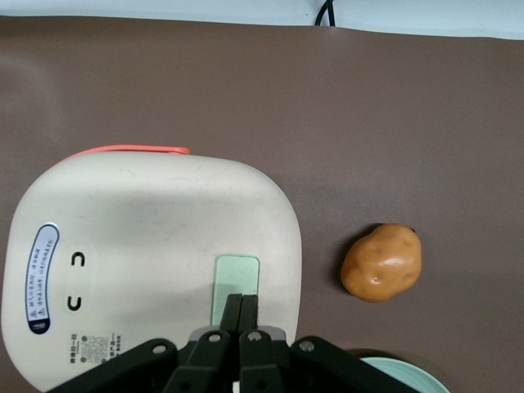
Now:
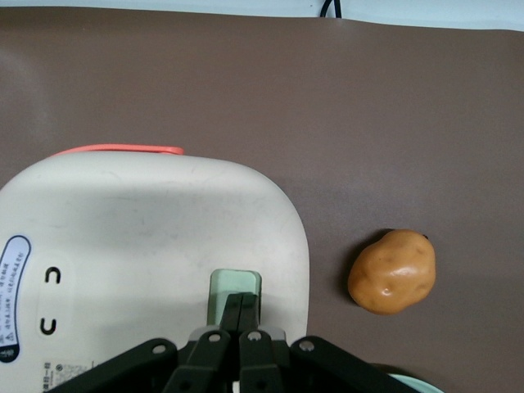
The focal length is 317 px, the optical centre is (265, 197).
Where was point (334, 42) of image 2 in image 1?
[328, 49]
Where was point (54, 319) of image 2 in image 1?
[79, 297]
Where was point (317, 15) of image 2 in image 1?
[312, 24]
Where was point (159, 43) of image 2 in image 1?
[164, 50]
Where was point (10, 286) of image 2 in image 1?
[41, 268]
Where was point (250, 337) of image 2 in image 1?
on the gripper
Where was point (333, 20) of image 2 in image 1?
[327, 29]
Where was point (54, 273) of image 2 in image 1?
[79, 257]
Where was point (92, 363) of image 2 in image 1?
[112, 336]
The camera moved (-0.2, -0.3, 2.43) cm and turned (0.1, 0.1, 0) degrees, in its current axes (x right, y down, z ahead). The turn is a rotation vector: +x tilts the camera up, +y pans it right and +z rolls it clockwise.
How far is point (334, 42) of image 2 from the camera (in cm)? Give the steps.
Same point in image 1: (328, 49)
Lens distortion: small
With the camera's turn undone = (328, 49) rotated by (-0.1, -0.1, 0) degrees = (327, 50)
Shift in y = 50 - 42 = 8 px, too small to triangulate
Estimated depth ≈ 35.2 cm
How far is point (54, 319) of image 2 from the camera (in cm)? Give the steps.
Same point in image 1: (79, 297)
Lens distortion: small
With the camera's turn undone = (79, 297) rotated by (-0.1, -0.1, 0) degrees = (78, 298)
Shift in x = 78 - 54 = 24 px
Pixels from centre = 78 - 265 = -187 px
Depth = (focal length * move right - pixels from centre * move ahead) / shift = (317 * (-0.2) - (-187) * 2.43) / 24 = (-63.4 - (-454.41)) / 24 = 391.01 / 24 = 16.3 cm
